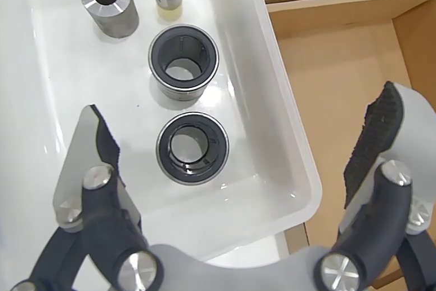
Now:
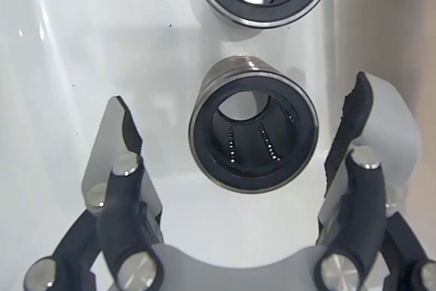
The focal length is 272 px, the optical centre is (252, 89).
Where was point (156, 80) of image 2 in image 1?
[129, 142]
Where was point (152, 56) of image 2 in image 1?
[126, 127]
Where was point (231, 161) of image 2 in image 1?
[182, 169]
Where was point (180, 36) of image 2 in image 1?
[144, 111]
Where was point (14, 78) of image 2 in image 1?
[27, 154]
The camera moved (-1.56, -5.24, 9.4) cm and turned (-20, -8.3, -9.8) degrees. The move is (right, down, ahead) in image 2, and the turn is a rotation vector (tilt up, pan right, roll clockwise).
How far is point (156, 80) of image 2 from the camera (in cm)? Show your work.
Same point in image 1: (129, 142)
Lens distortion: small
With the camera's turn undone = (129, 142) rotated by (20, 8.3, 9.8) degrees = (175, 29)
Shift in y = 29 - 80 = -51 px
Pixels from centre = 29 - 89 = -60 px
Depth = (focal length * move down - pixels from centre * move ahead) / shift = (272 * (-5.24) - (-60) * 9.4) / (-51) = (-1425.28 - (-564)) / (-51) = -861.28 / (-51) = 16.9 cm
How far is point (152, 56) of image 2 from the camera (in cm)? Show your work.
Same point in image 1: (126, 127)
Lens distortion: small
With the camera's turn undone = (126, 127) rotated by (20, 8.3, 9.8) degrees = (172, 13)
Shift in y = 13 - 56 = -43 px
Pixels from centre = 13 - 89 = -76 px
Depth = (focal length * move down - pixels from centre * move ahead) / shift = (272 * (-5.24) - (-76) * 9.4) / (-43) = (-1425.28 - (-714.4)) / (-43) = -710.88 / (-43) = 16.5 cm
